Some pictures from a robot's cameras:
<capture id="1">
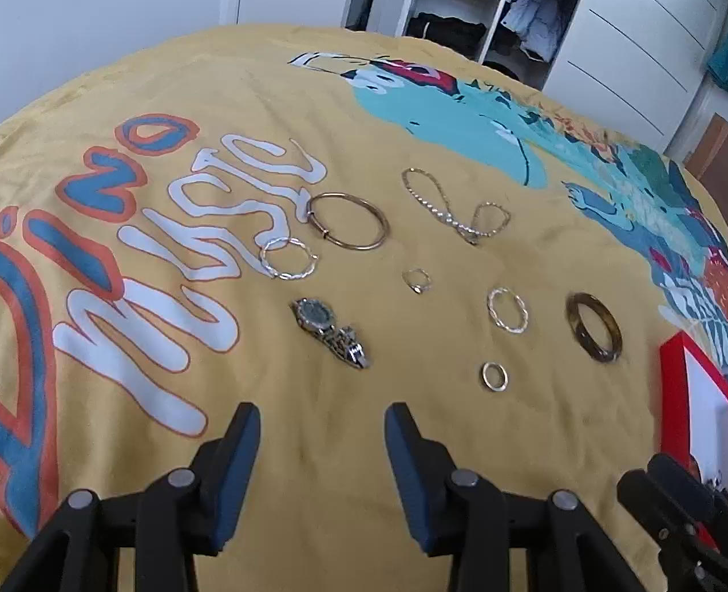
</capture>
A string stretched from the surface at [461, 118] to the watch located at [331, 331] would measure 18.7 in.
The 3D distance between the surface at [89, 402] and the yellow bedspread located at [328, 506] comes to 5.1 in.
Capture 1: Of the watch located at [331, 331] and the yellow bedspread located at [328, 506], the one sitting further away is the watch.
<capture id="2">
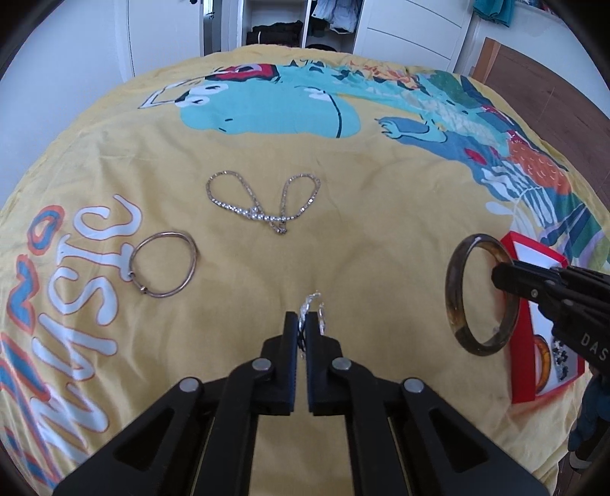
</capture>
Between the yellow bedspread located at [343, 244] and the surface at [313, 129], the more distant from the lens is the surface at [313, 129].
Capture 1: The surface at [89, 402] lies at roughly 5.1 in from the camera.
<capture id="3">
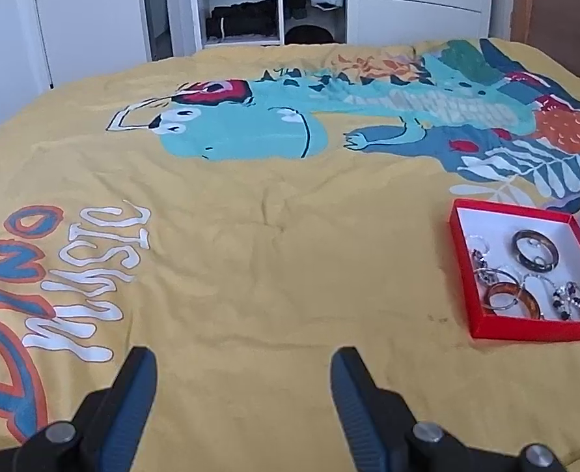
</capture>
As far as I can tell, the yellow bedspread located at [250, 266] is 18.1 in from the camera.
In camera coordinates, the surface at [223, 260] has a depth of 18.5 in.
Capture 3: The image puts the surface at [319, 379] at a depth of 13.3 in.
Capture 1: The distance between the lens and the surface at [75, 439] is 4.5 in.
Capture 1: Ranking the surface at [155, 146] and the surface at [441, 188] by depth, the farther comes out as the surface at [441, 188].
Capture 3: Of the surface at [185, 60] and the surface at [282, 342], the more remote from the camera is the surface at [185, 60].
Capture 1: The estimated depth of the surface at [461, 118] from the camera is 20.2 in.
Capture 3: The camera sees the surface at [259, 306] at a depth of 16.2 in.
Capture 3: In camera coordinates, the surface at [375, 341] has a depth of 14.8 in.
